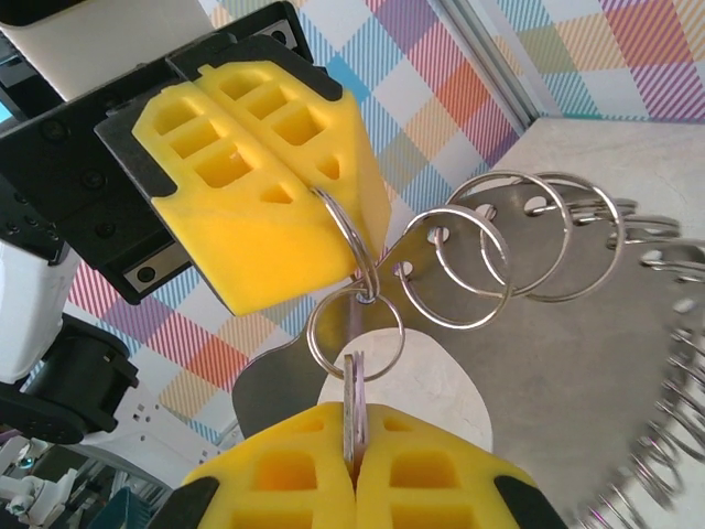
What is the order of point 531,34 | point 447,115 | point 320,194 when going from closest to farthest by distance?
point 320,194 → point 531,34 → point 447,115

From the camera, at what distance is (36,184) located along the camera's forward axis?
115 millimetres

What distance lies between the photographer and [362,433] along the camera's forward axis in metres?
0.075

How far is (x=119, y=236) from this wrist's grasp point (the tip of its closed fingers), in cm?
9.4

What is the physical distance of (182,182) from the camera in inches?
3.46

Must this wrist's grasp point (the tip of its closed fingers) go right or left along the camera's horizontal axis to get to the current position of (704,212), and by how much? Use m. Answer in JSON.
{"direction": "right", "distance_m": 0.392}

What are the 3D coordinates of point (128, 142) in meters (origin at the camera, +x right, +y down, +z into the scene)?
(-0.050, -0.028, 0.097)

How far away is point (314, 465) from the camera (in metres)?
0.069

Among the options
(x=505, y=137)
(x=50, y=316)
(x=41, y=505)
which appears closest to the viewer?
(x=50, y=316)

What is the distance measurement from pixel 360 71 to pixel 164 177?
728mm

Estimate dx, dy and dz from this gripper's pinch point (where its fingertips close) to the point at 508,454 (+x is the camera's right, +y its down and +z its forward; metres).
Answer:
(0.164, 0.159, 0.350)

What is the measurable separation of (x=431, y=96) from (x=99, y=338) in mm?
668

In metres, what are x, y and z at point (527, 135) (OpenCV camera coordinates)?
(0.333, -0.243, 0.797)

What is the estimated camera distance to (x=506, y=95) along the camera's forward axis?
82.2cm

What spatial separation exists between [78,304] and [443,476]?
31.81 inches

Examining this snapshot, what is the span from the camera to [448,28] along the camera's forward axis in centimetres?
76.0

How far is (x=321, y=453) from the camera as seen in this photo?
0.070 metres

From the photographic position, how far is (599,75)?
2.094 ft

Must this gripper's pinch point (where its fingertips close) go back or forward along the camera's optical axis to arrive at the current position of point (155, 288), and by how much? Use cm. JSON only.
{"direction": "forward", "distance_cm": 6.0}

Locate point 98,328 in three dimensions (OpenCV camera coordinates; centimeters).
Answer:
(-24.3, 6.2, 42.0)

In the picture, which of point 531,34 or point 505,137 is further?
point 505,137

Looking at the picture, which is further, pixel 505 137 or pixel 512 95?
pixel 505 137

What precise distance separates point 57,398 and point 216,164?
385 mm

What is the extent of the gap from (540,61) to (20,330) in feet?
2.583

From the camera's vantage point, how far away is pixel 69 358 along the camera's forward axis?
39.2 centimetres

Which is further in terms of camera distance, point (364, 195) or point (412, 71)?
point (412, 71)

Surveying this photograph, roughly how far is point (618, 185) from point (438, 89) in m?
0.365
